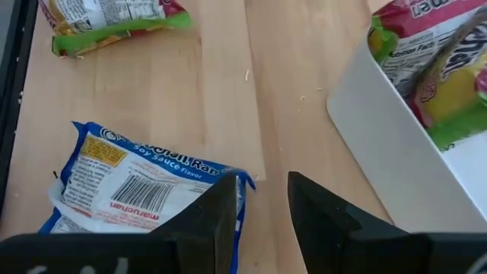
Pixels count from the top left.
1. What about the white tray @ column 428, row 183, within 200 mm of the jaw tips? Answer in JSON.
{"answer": true}
